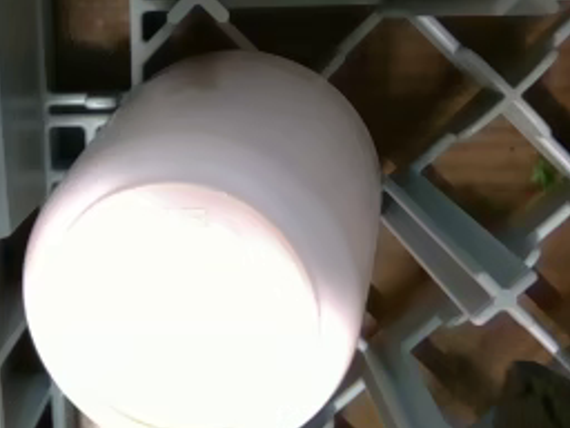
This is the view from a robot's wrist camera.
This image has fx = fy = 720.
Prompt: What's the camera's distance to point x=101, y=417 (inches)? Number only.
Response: 4.8

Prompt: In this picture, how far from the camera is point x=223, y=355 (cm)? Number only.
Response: 11.7

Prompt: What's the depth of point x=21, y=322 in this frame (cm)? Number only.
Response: 18.2

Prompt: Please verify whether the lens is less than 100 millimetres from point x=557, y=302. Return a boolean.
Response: False

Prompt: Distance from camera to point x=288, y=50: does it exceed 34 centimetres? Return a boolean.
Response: False

